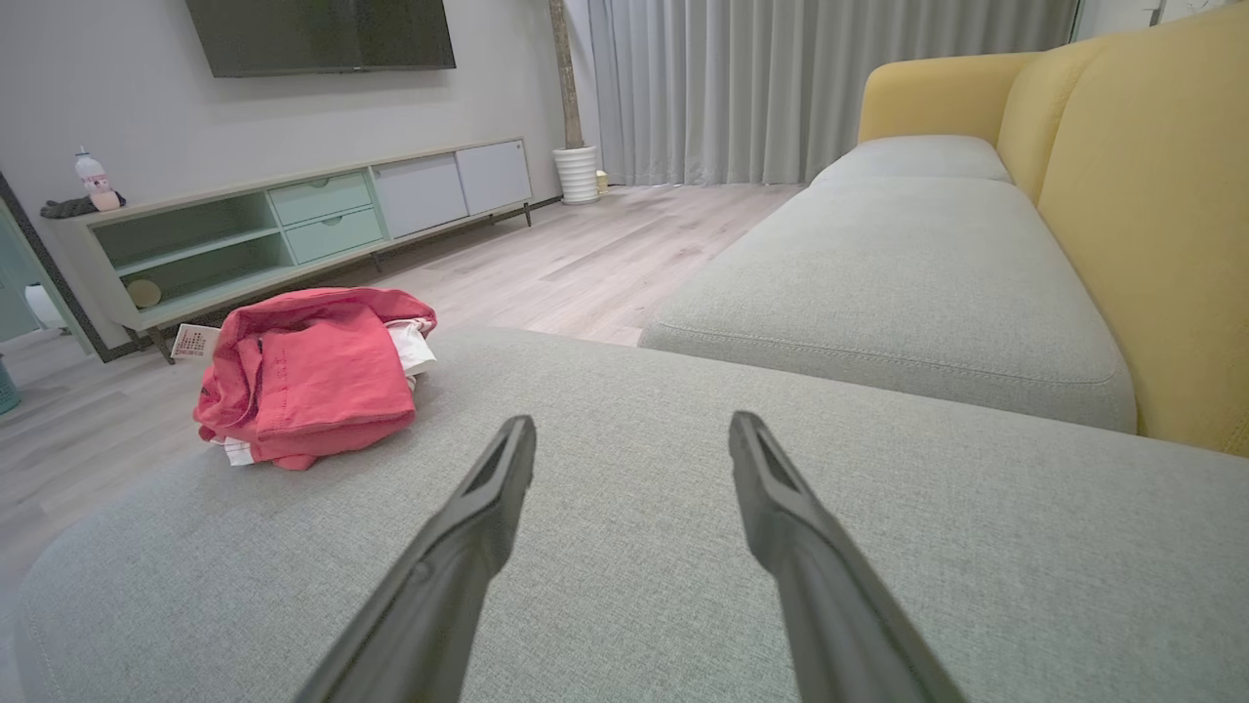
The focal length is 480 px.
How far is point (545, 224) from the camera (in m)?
3.02
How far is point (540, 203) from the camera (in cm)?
357.0
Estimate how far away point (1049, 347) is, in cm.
48.3
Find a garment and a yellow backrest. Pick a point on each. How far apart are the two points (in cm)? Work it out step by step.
Garment: pixel (313, 375), depth ≈ 36.9 cm
Yellow backrest: pixel (1152, 215), depth ≈ 54.4 cm
Gap across the image ≈ 89.9 cm
Depth gap = 54.4 - 36.9 = 17.5 cm
Total distance = √(gap across the image² + depth gap²) = √(89.9² + 17.5²) = 91.6 cm
